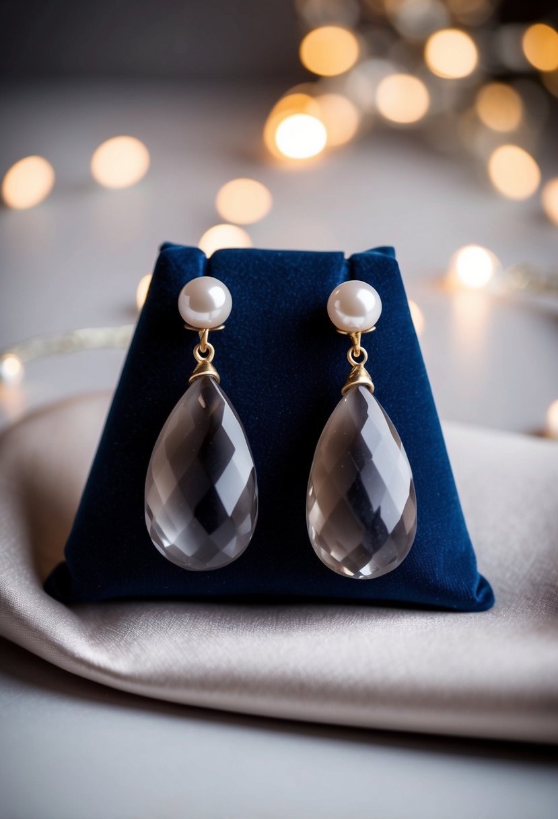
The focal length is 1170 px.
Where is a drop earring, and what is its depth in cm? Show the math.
Position in the image: (360, 463)
Edge pixels: (353, 281), (363, 578)
Size in pixels = sqrt((363 - 353)^2 + (578 - 281)^2) = 297 px
Actual size ≈ 4.8 cm
Distance = focal length * actual size / size in pixels = 1170 * 4.8 / 297 = 18.9 cm
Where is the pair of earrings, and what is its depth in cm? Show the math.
Position in the image: (226, 467)
Edge pixels: (164, 426), (414, 497)
Size in pixels = sqrt((414 - 164)^2 + (497 - 426)^2) = 260 px
Actual size ≈ 4.2 cm
Distance = focal length * actual size / size in pixels = 1170 * 4.2 / 260 = 18.9 cm
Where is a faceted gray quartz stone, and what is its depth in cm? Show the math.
Position in the image: (202, 481)
Edge pixels: (198, 570), (204, 375)
Size in pixels = sqrt((204 - 198)^2 + (570 - 375)^2) = 195 px
Actual size ≈ 3.1 cm
Distance = focal length * actual size / size in pixels = 1170 * 3.1 / 195 = 18.6 cm
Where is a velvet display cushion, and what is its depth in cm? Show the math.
Position in the image: (281, 437)
Edge pixels: (48, 578), (425, 368)
Size in pixels = sqrt((425 - 48)^2 + (578 - 368)^2) = 432 px
Actual size ≈ 7.4 cm
Distance = focal length * actual size / size in pixels = 1170 * 7.4 / 432 = 20.0 cm
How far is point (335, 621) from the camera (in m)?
0.198
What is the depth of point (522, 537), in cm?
21.6
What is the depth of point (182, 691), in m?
0.188
